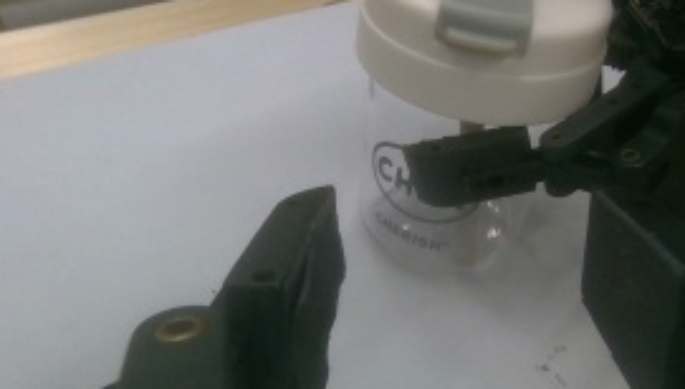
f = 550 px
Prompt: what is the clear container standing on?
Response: it's standing on a white surface.

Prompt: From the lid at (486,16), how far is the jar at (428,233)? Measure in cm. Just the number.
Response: 9.3

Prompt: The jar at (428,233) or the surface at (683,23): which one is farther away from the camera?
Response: jar at (428,233)

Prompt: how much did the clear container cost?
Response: i can't tell its price from the photo.

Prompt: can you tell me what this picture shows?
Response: a clear container with a whitish lid stands on a white surface, with the black fingers of a gripper close to it.

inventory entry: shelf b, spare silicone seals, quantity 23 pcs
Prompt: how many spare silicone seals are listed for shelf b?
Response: the entry lists 23 pcs.

